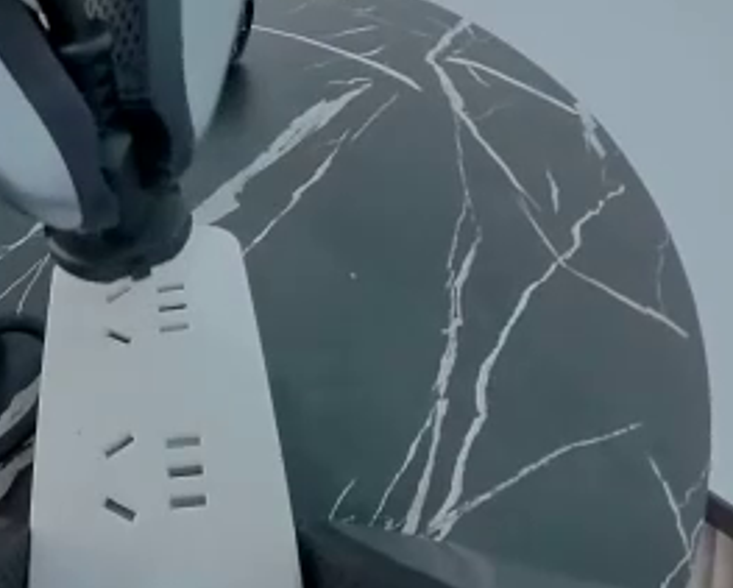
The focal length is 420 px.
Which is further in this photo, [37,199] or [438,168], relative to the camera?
[438,168]

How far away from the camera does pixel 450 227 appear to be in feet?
0.608

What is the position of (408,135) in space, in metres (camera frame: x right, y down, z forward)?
(0.024, -0.081, 0.222)

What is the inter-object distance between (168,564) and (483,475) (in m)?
0.092

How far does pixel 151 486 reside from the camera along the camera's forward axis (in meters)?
0.074

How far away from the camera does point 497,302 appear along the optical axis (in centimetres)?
16.7

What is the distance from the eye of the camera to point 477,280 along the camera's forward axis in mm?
171

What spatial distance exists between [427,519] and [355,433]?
3.1cm

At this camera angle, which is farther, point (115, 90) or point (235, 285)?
point (235, 285)

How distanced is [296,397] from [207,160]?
116mm

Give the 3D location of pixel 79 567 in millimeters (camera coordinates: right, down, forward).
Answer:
(-51, 55, 59)

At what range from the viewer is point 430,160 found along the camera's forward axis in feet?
0.698

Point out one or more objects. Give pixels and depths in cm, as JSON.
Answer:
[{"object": "black plug", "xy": [104, 238], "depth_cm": 6.7}, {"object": "white power strip", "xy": [154, 536], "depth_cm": 6.8}]

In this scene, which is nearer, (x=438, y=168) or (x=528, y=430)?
(x=528, y=430)

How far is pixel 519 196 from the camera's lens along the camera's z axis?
21.4 cm

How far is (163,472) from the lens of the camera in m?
0.076

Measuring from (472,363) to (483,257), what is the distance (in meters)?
0.050

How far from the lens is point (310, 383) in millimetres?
125
